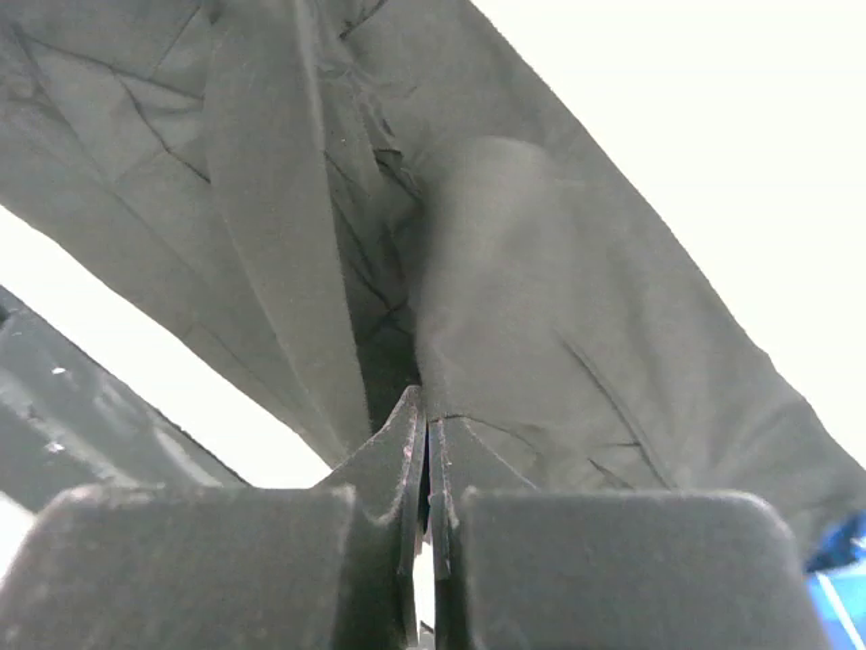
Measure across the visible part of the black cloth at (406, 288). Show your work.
Physical span: about 26.5 cm
Endpoints: (295, 430), (556, 100)
Apparent span = sqrt((556 - 295)^2 + (430 - 100)^2) = 421 px
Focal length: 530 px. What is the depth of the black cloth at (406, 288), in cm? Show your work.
Distance from the camera = focal length * physical span / apparent span = 530 * 26.5 / 421 = 33.4 cm
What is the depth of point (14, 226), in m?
0.320
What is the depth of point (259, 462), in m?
0.363
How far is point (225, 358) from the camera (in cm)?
34.3
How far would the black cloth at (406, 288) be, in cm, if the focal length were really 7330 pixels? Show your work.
Distance from the camera = focal length * physical span / apparent span = 7330 * 26.5 / 421 = 461.4 cm
